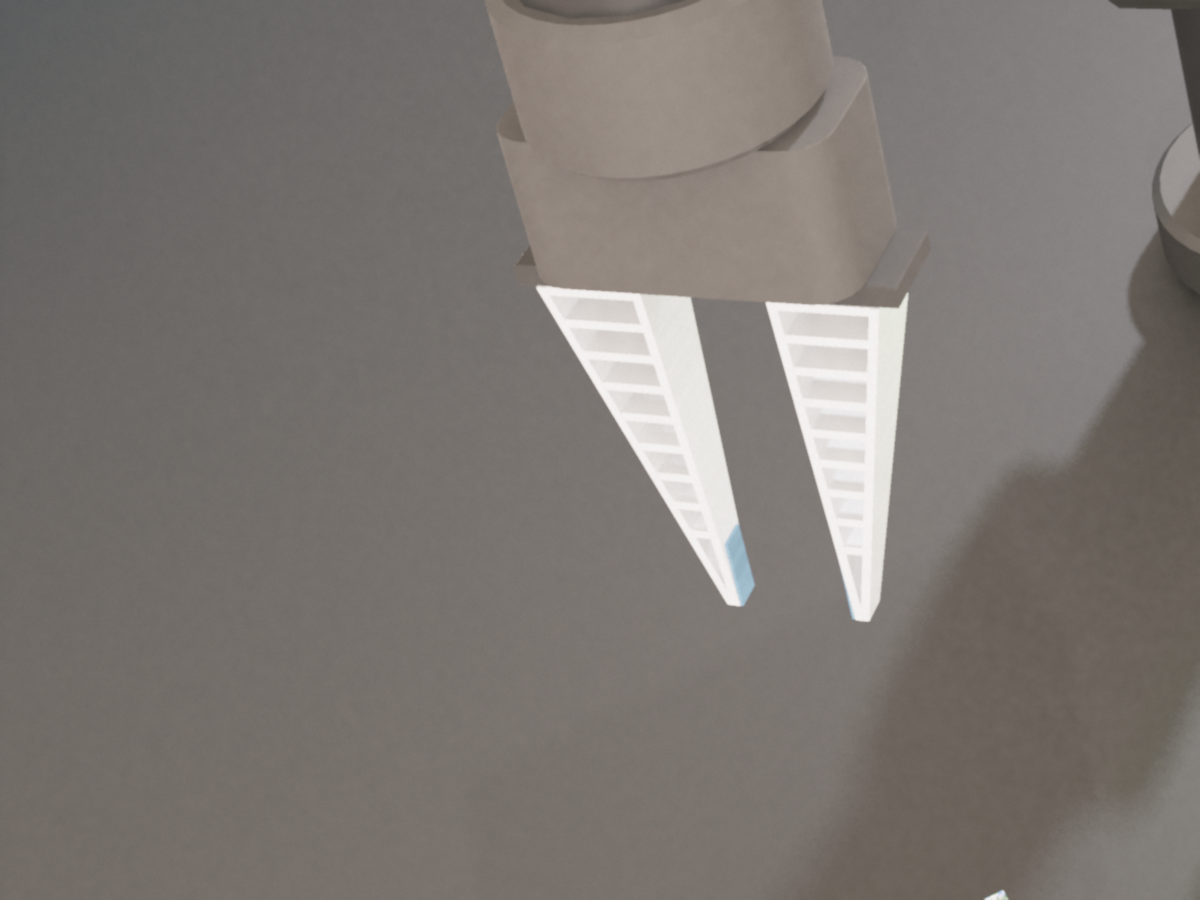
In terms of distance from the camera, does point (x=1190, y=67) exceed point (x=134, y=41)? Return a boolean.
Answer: False
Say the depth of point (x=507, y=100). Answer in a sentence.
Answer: I'd say 1.36 metres.
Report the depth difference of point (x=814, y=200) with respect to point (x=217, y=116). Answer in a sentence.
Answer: My estimate is -0.83 metres.
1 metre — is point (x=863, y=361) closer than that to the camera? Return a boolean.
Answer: True
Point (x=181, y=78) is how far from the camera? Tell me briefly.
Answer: Approximately 1.46 metres.
